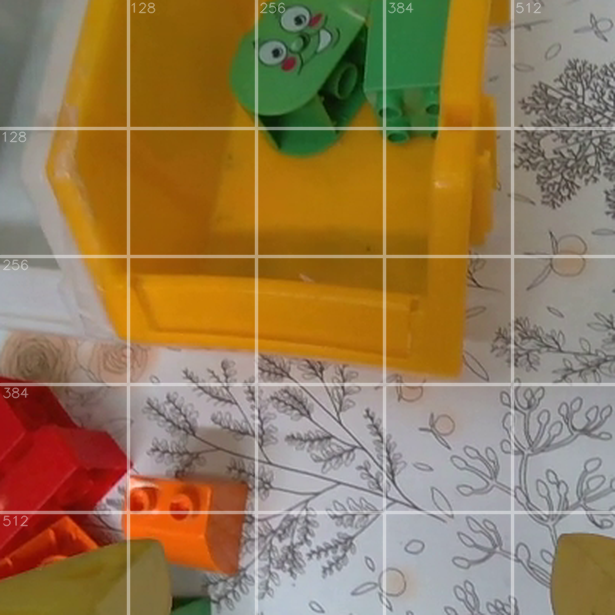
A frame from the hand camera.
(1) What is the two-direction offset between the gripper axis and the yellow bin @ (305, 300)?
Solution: 1.5 cm left / 0.5 cm up
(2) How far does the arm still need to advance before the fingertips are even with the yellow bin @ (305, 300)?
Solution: 9.9 cm
